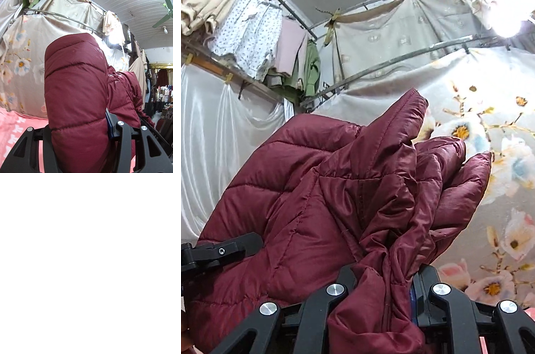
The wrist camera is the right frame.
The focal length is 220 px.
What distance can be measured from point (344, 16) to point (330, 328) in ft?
6.083

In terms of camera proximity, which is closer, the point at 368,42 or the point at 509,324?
the point at 509,324

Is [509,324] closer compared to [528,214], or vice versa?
[509,324]

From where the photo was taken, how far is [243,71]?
0.978 meters

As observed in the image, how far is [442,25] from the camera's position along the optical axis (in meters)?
0.968

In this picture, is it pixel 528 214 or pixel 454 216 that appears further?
pixel 528 214

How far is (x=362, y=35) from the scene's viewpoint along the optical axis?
1259 millimetres

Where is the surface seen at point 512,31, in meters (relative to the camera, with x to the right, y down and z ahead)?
(0.648, -0.676, 0.633)

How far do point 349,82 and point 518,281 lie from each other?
1.237 metres

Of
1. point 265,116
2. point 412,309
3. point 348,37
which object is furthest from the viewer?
point 348,37

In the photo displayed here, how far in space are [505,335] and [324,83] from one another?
1.524m

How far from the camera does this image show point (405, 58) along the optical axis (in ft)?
3.152

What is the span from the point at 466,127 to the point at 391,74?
0.464 meters

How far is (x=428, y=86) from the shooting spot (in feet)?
2.771

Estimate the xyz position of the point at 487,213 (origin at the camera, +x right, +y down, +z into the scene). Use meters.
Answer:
(0.464, 0.126, 0.684)

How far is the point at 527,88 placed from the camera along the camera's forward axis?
0.662 m

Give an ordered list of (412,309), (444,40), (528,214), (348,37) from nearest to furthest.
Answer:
(412,309) < (528,214) < (444,40) < (348,37)

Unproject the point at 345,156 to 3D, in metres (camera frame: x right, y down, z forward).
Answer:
(-0.009, -0.014, 0.152)

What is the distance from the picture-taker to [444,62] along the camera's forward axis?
0.828 metres

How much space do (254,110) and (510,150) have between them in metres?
1.243

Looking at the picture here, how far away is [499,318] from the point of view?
0.053m

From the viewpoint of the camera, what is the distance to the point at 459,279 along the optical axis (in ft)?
2.291

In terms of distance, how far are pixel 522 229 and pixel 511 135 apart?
1.189 ft
